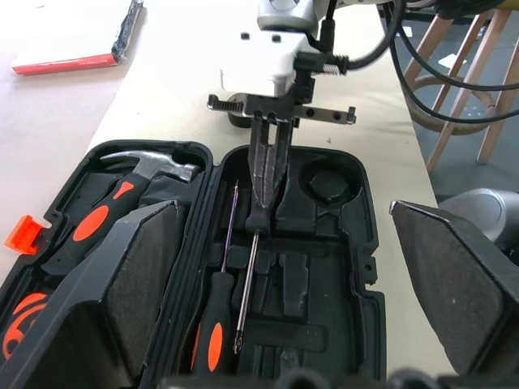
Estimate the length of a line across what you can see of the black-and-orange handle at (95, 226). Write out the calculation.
Physical size ≈ 10.5 cm
Edges: (49, 274), (143, 177)
Apparent size = √((143 - 49)² + (274 - 177)²) = 135 px
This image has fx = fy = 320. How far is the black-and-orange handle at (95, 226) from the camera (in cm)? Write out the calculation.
Distance = focal length × physical size / apparent size = 320 × 10.5 / 135 = 24.9 cm
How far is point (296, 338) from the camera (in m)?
0.219
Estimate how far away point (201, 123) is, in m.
0.341
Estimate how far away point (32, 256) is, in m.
0.249
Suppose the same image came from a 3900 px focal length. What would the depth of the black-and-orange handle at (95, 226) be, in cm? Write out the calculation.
Distance = focal length × physical size / apparent size = 3900 × 10.5 / 135 = 303.3 cm
